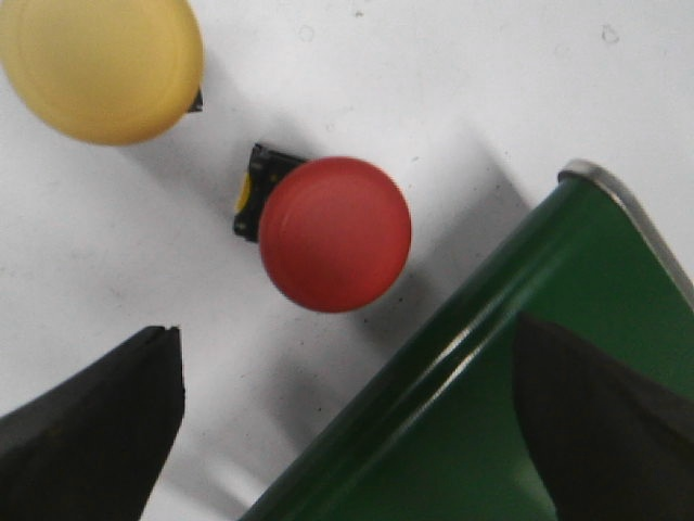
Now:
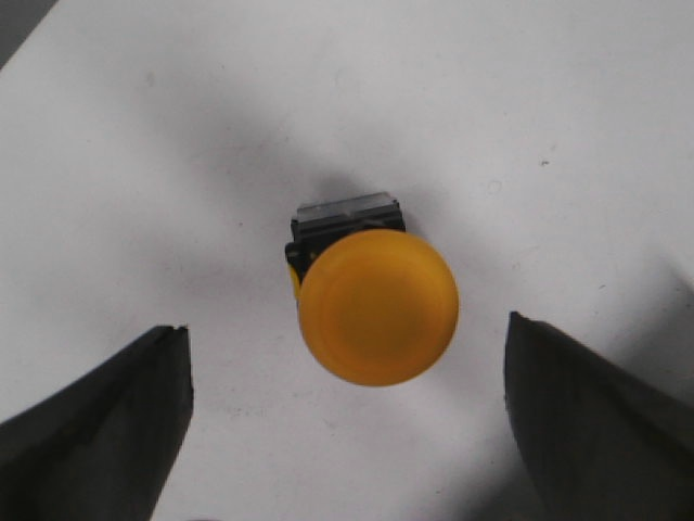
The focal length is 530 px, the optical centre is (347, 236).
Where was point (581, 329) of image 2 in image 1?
hidden
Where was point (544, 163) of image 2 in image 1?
[358, 14]
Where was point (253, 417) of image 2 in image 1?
[18, 279]
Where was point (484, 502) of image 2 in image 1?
[294, 386]
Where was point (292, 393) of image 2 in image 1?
[68, 253]
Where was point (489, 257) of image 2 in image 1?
[301, 113]
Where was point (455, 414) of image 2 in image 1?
[264, 287]
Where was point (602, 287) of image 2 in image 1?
[416, 158]
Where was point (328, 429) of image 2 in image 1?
[114, 298]
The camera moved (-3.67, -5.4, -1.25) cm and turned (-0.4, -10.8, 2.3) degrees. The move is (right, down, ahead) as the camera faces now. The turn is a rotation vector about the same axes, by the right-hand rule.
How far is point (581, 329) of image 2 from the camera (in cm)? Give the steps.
In image 1: hidden, so can't triangulate
Estimated depth ≈ 21.7 cm
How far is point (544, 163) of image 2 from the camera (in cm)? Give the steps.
In image 1: (358, 14)
Lens distortion: small
Corrected for the turn = (358, 14) rotated by (0.4, 10.8, -2.3) degrees = (450, 3)
Shift in y = 3 - 163 = -160 px
Pixels from centre = 3 - 236 = -233 px
Depth = (focal length · move down - pixels from centre · move ahead) / shift = (530 · (-5.4) - (-233) · (-1.25)) / (-160) = (-2862 - 291.25) / (-160) = -3153.25 / (-160) = 19.7 cm
